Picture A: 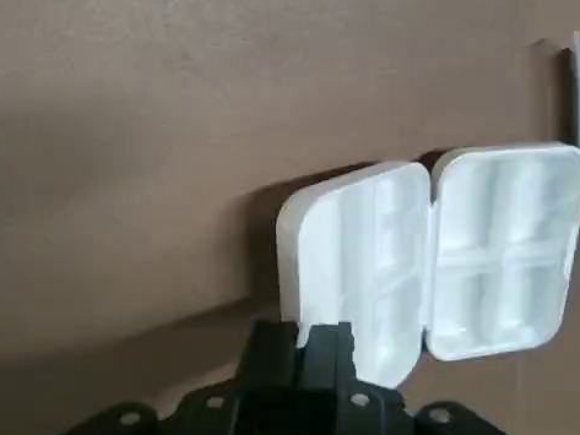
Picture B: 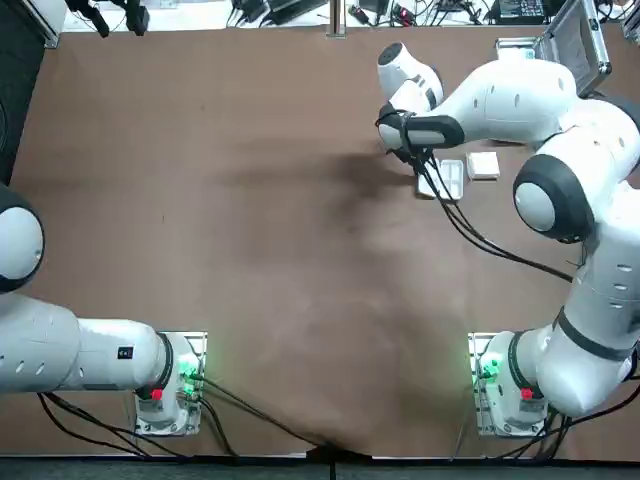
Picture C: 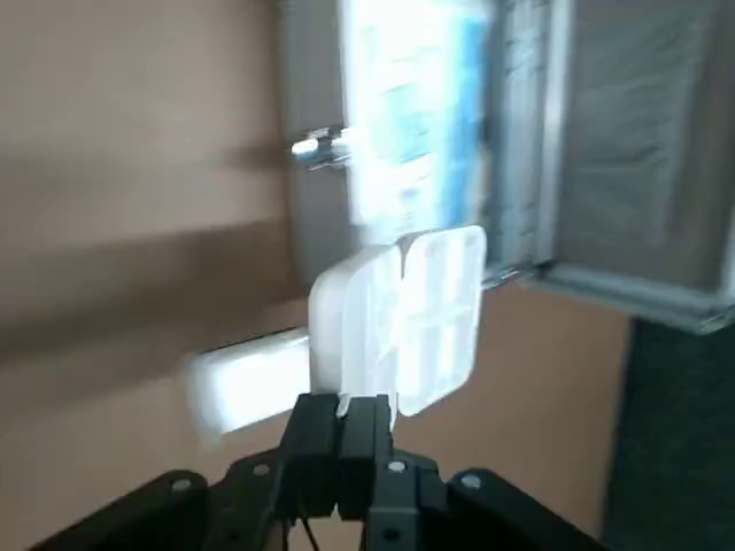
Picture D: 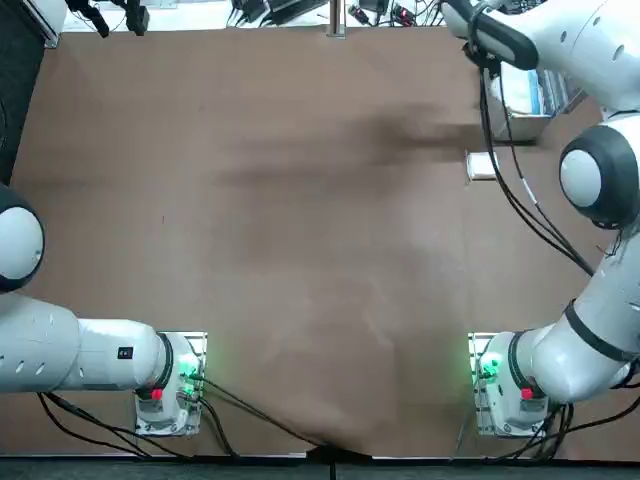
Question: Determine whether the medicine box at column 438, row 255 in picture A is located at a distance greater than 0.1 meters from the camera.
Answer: Yes

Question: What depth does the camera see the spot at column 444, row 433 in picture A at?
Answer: ~0.092 meters

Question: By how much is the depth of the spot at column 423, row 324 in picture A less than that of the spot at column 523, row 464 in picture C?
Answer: 0.464 meters

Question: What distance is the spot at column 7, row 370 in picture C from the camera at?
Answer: ~0.313 meters

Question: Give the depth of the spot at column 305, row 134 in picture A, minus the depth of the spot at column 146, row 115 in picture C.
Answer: -0.133 meters

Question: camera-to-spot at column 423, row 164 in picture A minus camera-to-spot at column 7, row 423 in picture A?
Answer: ~0.040 meters

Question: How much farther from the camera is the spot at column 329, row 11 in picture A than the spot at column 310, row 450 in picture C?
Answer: 0.067 meters

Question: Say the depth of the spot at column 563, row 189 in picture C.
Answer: ~0.398 meters

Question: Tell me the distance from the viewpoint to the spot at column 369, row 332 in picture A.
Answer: ~0.205 meters

